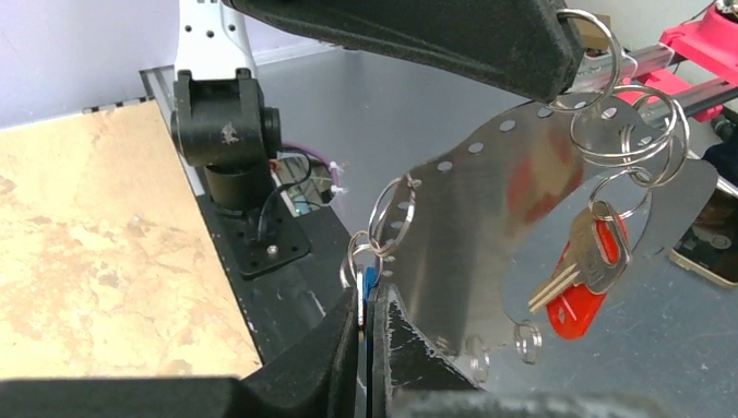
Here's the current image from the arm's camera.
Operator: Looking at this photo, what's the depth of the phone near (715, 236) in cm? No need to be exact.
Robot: 50 centimetres.
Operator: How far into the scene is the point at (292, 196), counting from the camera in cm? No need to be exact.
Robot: 52 centimetres.
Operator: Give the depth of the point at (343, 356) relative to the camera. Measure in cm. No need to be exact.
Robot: 9 centimetres.
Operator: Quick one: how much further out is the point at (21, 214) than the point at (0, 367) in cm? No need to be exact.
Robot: 11 centimetres.
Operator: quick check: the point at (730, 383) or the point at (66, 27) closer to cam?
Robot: The point at (730, 383).
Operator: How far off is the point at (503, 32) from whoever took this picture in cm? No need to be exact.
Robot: 10 centimetres.
